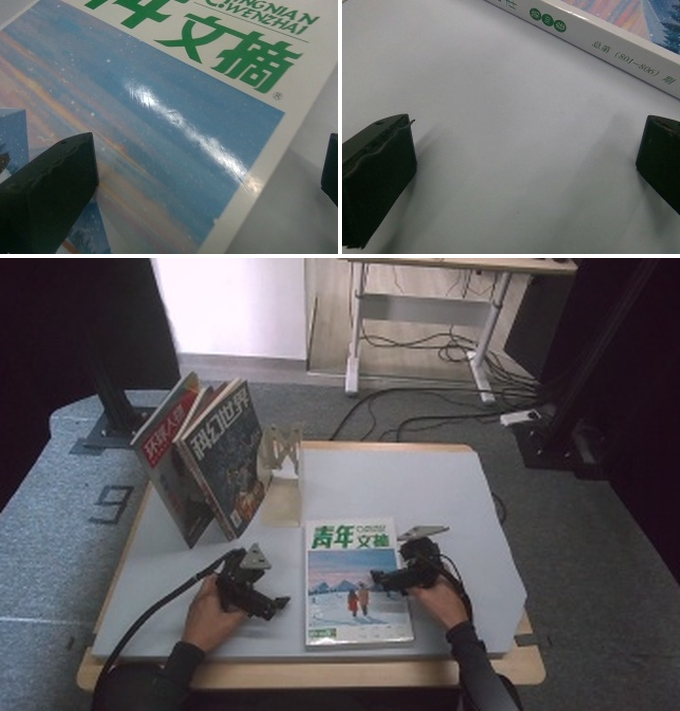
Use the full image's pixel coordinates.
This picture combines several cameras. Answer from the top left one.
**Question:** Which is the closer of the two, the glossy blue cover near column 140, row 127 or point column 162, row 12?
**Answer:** glossy blue cover near column 140, row 127

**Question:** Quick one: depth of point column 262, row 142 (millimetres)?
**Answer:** 93

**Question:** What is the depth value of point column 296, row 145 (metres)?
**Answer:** 0.104

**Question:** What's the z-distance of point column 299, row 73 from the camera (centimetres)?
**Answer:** 10.3

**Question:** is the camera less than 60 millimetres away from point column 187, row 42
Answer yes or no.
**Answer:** no

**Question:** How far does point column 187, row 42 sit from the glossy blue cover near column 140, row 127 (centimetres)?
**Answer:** 5.4

